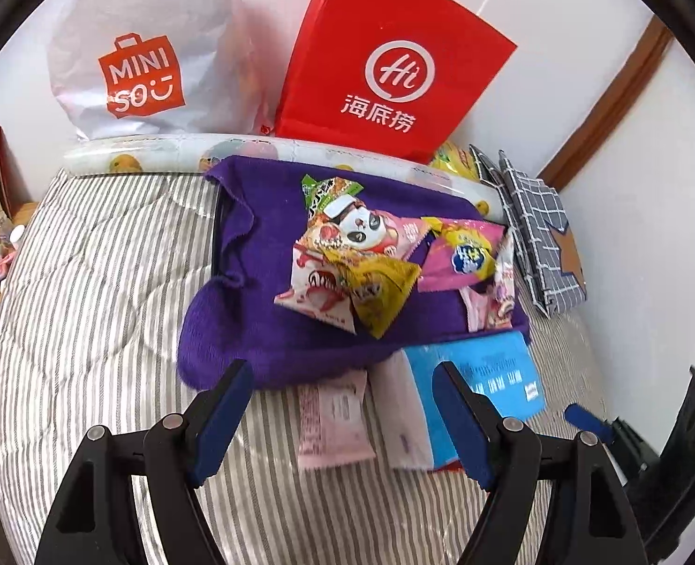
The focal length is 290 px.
Prompt: Is the spot at (431, 110) further away from the camera than the blue pack at (492, 377)? Return a boolean.
Response: true

Prompt: Q: distance between the pink packet at (464, 255) and the spot at (139, 347)?
Response: 30.3 cm

Prompt: Which lies at the greater depth: the red paper bag at (389, 72) or the rolled mat at (159, 152)?
Response: the red paper bag

Prompt: Please determine whether the panda packet at (365, 227) is closer to the camera than the pink packet at (464, 255). Return a boolean.
Response: true

Prompt: The blue pack at (492, 377) and the panda packet at (365, 227): distance?
Response: 15.7 cm

Prompt: Estimate how far from the lens the purple cloth-lined tray at (262, 231) is.
Response: 26.1 cm

